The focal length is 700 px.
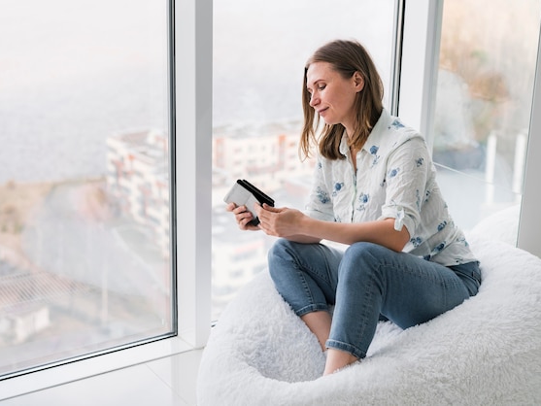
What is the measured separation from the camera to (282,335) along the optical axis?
5.43 ft

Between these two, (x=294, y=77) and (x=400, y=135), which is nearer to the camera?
(x=400, y=135)

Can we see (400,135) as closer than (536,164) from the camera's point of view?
Yes

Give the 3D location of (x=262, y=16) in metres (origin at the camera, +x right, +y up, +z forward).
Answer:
(-0.03, 0.60, 2.27)

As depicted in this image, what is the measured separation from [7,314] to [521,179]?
5.07ft

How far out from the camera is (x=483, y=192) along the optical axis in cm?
231

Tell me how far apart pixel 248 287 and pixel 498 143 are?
38.8 inches

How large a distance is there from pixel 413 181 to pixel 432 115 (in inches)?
40.6

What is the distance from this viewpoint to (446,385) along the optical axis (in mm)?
1435

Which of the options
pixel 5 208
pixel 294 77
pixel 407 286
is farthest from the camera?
pixel 294 77

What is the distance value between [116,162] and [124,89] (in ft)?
0.70

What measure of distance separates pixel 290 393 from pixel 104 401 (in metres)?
0.69

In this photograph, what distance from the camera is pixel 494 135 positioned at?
7.40 feet

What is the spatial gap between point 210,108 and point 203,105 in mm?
25

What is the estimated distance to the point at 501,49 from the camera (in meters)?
2.23

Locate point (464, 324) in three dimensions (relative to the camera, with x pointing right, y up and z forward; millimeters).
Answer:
(426, -267, 1535)

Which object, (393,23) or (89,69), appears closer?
(89,69)

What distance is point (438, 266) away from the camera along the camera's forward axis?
1638mm

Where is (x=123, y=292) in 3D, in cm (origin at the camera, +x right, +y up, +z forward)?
(-45, -27, 214)

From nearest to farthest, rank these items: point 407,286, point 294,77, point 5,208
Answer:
point 407,286
point 5,208
point 294,77

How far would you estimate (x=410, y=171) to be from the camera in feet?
5.23

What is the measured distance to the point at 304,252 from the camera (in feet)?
5.76

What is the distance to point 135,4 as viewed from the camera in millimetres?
1990
